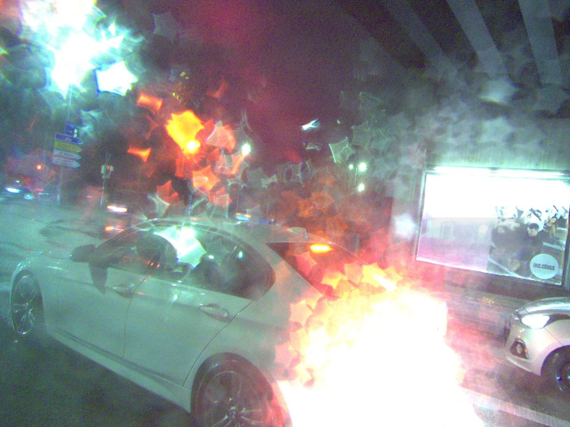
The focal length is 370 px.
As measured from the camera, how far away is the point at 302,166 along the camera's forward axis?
28297 millimetres

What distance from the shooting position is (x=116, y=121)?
5706cm

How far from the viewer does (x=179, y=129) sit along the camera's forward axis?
64858mm

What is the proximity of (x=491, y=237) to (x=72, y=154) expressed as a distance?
2615 centimetres

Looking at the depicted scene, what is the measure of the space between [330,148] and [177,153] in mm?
32699

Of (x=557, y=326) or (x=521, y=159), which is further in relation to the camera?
(x=521, y=159)

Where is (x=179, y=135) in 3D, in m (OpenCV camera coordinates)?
(-18.15, -12.91, 65.67)

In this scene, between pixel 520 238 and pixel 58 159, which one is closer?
pixel 520 238

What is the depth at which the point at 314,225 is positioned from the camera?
17.1m

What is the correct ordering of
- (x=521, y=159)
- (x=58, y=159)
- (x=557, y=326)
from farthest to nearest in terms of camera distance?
(x=58, y=159) → (x=521, y=159) → (x=557, y=326)

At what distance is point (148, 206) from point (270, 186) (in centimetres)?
3658

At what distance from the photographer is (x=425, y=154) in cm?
1072

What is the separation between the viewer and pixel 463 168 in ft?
31.2

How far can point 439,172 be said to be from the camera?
1030 cm

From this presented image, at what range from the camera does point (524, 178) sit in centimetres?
916

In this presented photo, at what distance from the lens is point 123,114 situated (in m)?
59.0

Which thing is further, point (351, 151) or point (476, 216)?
point (351, 151)

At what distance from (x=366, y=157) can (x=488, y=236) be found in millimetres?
27518

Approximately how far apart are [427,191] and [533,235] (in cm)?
289

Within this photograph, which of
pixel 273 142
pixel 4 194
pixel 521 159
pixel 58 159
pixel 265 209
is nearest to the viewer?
pixel 521 159

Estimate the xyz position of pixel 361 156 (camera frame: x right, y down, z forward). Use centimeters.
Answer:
(751, -535, 3550)

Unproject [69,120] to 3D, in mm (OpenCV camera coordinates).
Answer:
(-14243, -5959, 25836)

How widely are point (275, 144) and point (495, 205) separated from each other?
21101 mm
